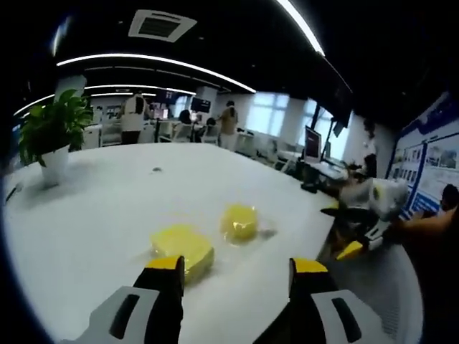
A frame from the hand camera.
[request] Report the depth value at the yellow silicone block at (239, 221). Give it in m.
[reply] 0.30
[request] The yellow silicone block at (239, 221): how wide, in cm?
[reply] 8
